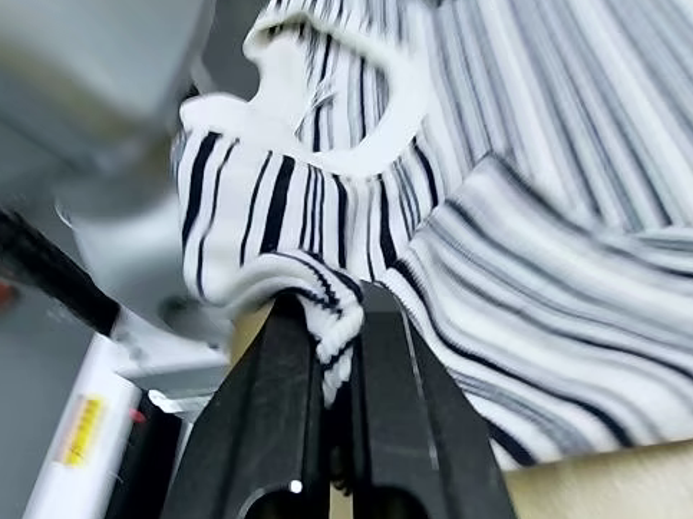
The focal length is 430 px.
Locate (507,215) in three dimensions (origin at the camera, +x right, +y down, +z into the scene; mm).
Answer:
(58, -16, 159)

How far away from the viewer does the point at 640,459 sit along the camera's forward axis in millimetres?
119

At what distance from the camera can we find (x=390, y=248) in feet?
0.562

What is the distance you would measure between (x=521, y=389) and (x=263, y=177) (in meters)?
0.113

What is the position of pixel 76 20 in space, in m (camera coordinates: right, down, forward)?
(-0.085, -0.075, 0.137)

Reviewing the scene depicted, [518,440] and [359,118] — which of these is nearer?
[518,440]

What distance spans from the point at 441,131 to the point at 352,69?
0.083 meters

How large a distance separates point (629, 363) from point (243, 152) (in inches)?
5.78

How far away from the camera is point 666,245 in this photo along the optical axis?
0.472ft

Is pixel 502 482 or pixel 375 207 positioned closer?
pixel 502 482

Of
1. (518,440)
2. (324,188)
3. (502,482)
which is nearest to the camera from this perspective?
(502,482)

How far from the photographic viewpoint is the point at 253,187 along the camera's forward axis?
0.153 meters

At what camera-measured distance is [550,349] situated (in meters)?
0.138

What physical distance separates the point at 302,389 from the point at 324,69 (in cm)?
23.1

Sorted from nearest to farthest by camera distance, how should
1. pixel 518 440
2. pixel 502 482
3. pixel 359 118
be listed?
1. pixel 502 482
2. pixel 518 440
3. pixel 359 118

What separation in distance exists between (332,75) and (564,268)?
0.171 meters

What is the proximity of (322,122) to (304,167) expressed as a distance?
2.37 inches

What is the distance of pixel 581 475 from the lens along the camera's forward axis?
12.2 cm

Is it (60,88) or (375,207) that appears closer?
(60,88)

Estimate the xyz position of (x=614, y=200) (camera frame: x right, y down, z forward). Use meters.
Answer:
(0.096, -0.021, 0.156)

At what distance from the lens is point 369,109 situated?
230 millimetres

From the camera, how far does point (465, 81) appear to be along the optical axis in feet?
0.720

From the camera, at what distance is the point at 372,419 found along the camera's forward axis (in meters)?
0.060
